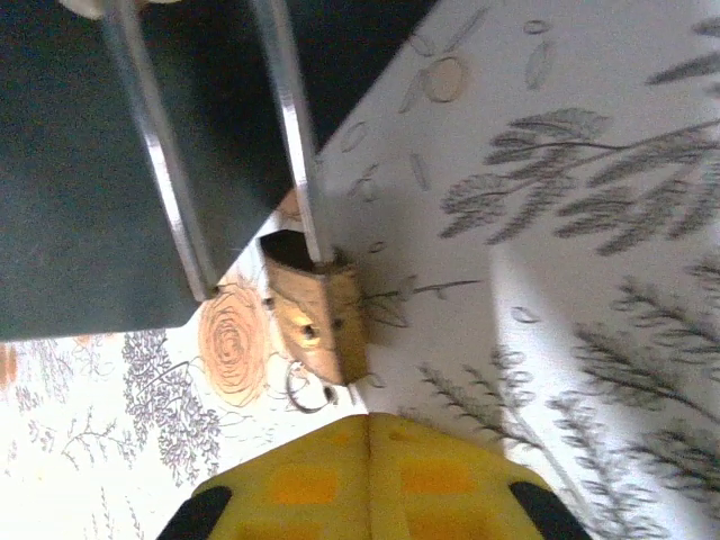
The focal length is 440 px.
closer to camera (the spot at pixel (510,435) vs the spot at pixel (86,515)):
the spot at pixel (510,435)
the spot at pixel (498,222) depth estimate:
8.0 cm
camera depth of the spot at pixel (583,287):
7.1 cm
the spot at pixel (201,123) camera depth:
8.8 cm
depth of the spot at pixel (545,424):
7.4 cm
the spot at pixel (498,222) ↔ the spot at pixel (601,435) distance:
3.9 cm
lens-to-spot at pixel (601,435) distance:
6.9 cm
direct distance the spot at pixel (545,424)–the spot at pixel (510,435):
0.7 cm
